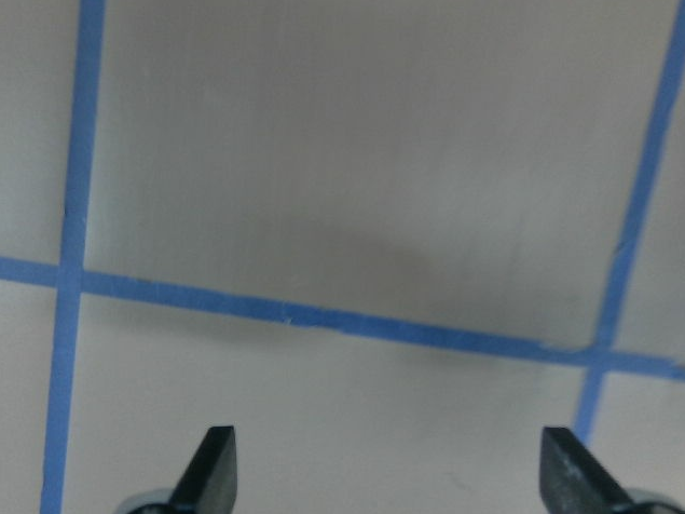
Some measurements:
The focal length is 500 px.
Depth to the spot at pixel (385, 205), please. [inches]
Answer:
9.2 inches
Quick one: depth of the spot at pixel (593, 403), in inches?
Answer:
9.7 inches
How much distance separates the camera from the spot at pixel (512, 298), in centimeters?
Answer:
24.2 centimeters
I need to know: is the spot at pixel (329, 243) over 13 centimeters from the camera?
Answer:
Yes
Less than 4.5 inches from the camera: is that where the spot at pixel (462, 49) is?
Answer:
No
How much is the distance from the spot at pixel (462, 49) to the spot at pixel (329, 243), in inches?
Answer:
4.2 inches
